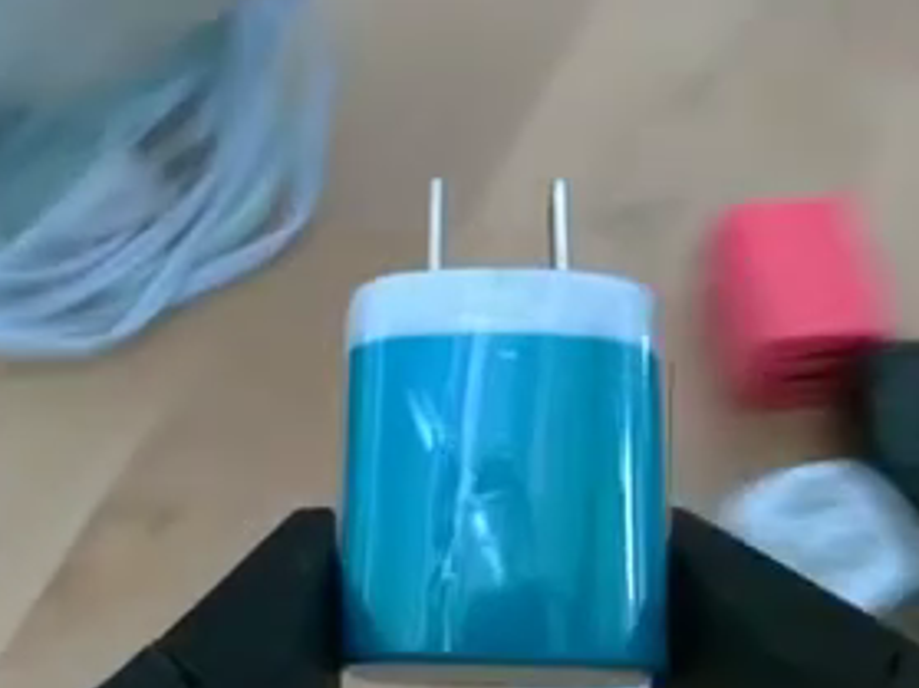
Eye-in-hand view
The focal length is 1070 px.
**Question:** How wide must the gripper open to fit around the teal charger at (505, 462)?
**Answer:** The teal charger at (505, 462): about 2.8 centimetres.

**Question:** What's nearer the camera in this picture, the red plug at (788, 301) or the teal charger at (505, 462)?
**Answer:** The teal charger is closest.

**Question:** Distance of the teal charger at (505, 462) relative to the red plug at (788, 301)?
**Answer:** It's about 16.9 centimetres.

